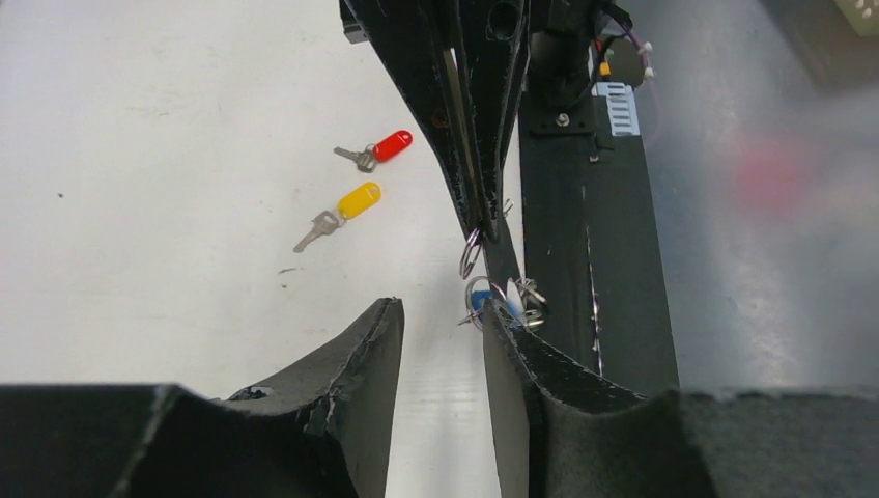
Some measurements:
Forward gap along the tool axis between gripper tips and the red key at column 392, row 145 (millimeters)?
294 millimeters more.
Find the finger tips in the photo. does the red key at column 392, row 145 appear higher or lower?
The red key at column 392, row 145 is higher in the photo.
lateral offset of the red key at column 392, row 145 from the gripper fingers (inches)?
It comes to 2.1 inches to the left.
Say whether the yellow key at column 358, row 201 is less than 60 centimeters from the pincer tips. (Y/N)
Y
